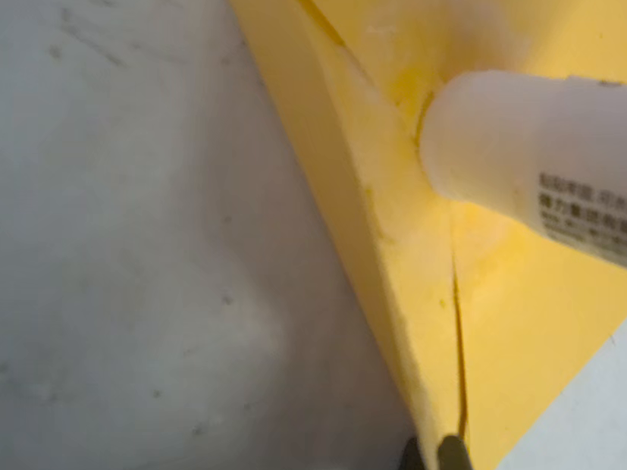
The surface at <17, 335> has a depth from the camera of 7.2 cm.
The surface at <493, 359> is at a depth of 10.4 cm.
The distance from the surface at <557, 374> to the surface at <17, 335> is 10.1 cm.
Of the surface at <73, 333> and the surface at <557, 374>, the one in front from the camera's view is the surface at <73, 333>.
